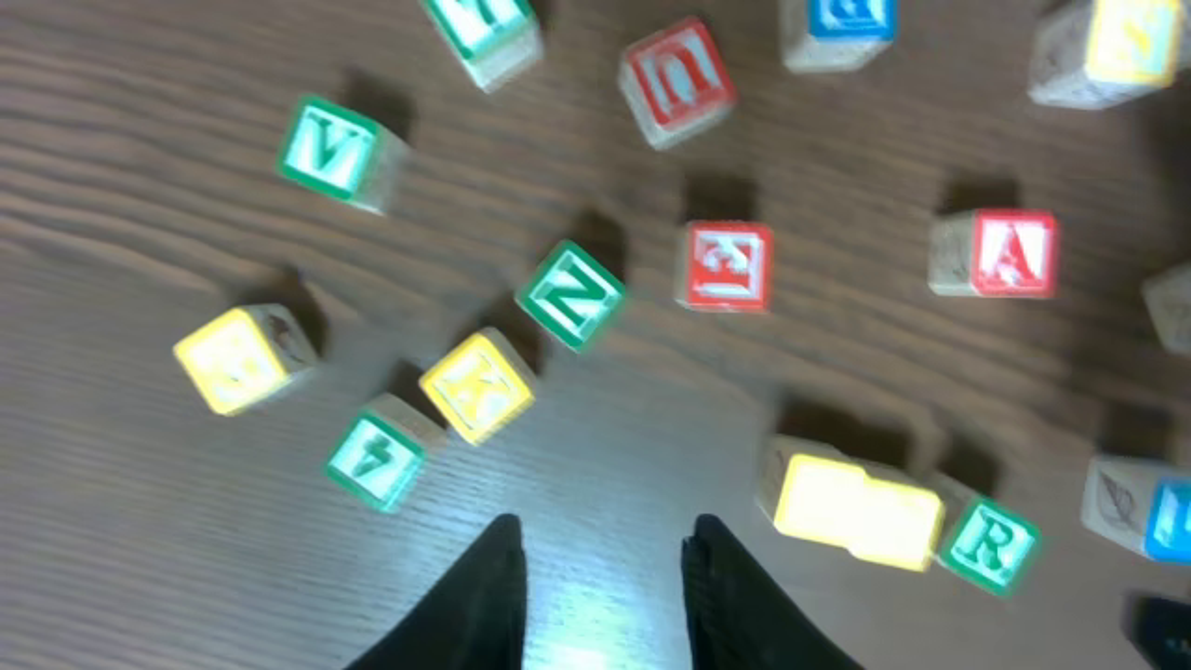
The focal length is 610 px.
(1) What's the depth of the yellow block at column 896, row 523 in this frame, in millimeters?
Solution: Approximately 227mm
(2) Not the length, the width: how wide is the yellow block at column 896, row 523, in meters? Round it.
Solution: Approximately 0.03m
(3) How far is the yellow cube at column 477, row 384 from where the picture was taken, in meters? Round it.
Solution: Approximately 0.22m
